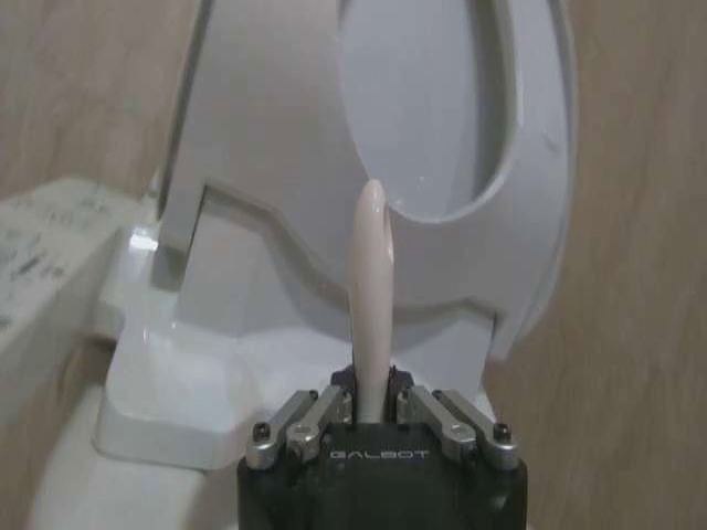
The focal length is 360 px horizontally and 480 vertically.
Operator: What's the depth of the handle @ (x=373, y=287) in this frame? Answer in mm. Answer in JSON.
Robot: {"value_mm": 160}
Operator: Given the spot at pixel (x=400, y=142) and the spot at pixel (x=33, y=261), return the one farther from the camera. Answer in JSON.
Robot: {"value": "spot at pixel (x=400, y=142)"}
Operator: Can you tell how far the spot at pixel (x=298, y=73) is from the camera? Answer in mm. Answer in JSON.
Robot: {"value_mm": 261}
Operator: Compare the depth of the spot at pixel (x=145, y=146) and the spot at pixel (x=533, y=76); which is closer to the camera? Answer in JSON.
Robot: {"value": "spot at pixel (x=533, y=76)"}
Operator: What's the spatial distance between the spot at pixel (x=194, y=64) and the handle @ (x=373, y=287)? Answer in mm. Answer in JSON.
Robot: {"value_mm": 181}
